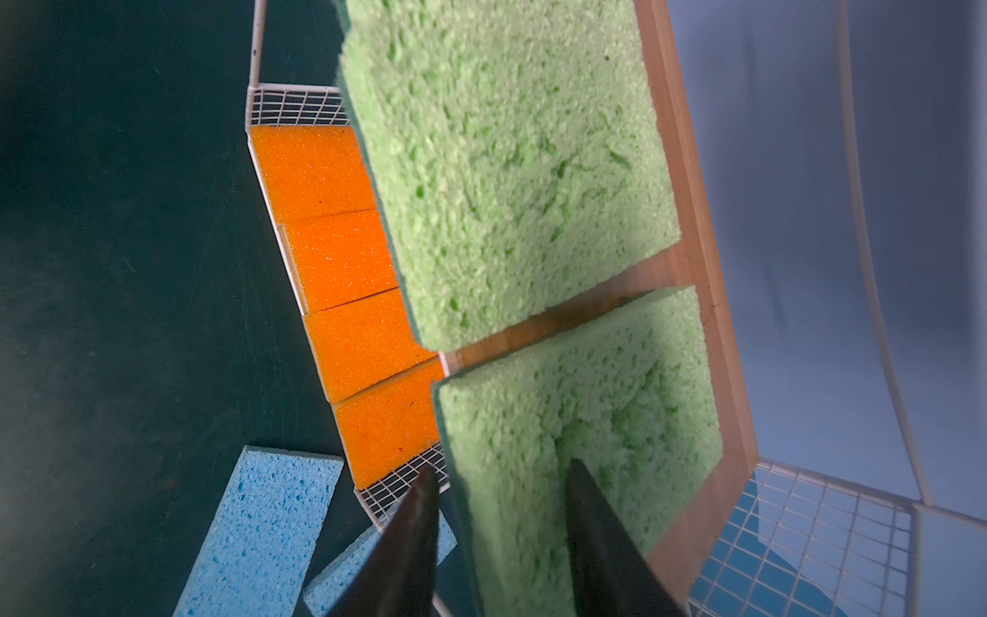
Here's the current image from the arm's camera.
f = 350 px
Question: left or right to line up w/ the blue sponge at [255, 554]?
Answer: left

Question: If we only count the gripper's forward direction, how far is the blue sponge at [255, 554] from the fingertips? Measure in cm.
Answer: 8.8

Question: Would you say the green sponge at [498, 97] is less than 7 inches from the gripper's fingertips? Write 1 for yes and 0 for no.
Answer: 1

